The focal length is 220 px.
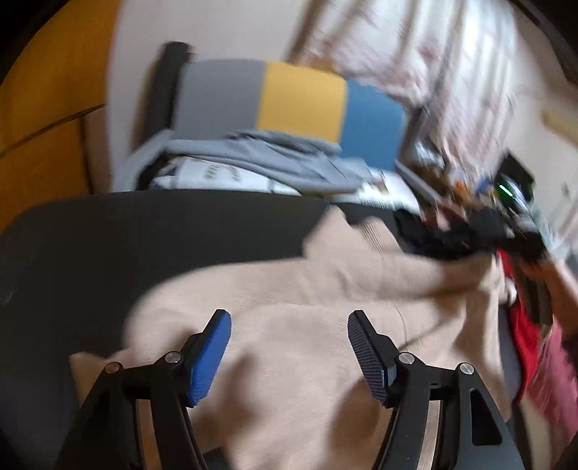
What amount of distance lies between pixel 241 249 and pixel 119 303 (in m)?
0.191

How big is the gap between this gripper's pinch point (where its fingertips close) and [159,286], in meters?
0.200

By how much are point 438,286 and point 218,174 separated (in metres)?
0.674

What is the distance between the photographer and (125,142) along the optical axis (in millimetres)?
947

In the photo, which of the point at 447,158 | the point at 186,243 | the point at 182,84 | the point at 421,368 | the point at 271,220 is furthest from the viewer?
the point at 447,158

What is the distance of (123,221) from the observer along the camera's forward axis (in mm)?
311

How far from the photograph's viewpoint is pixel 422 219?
18.89 inches

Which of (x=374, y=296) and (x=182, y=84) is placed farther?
(x=182, y=84)

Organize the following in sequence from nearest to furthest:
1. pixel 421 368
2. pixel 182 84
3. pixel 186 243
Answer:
pixel 421 368, pixel 186 243, pixel 182 84

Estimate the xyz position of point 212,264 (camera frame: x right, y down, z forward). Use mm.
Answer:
(-103, 16, 291)

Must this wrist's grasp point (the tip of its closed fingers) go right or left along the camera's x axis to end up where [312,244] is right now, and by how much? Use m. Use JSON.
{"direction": "right", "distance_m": 0.039}

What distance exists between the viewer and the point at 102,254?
0.252 meters

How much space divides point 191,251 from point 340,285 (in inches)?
8.28

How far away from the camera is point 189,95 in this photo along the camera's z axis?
0.706 m

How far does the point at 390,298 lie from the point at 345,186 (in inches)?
22.66

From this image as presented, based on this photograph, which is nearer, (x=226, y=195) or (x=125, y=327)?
(x=125, y=327)

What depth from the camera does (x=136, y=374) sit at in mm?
62

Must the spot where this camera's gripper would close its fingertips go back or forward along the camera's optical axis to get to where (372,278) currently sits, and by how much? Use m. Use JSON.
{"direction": "forward", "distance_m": 0.139}

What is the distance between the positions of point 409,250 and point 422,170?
1.207 meters

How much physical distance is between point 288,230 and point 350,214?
0.165 metres

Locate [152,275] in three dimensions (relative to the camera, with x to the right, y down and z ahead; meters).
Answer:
(-0.180, 0.030, 0.254)

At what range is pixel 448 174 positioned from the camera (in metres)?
1.120

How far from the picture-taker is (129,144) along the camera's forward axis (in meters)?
0.960

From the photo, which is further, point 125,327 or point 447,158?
point 447,158

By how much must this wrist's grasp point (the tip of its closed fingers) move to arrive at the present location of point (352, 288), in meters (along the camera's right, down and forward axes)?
(0.080, 0.010, 0.135)

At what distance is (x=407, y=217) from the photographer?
0.487 metres

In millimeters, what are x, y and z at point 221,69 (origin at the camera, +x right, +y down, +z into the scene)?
(-283, -780, 678)
